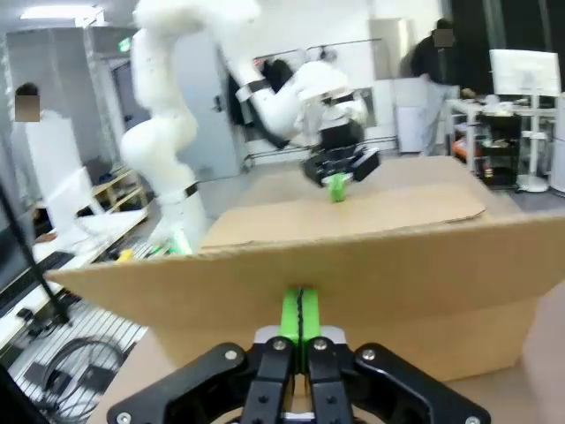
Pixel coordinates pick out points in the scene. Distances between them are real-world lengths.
Point 50,122 and point 290,41 are 3295 millimeters apart.
Seen from the camera, point 117,165 lies at a depth of 3543 millimeters.
The 3D distance between point 86,192 and point 36,299 comes to 571 millimeters.
The image puts point 318,222 at a depth of 388 millimeters.
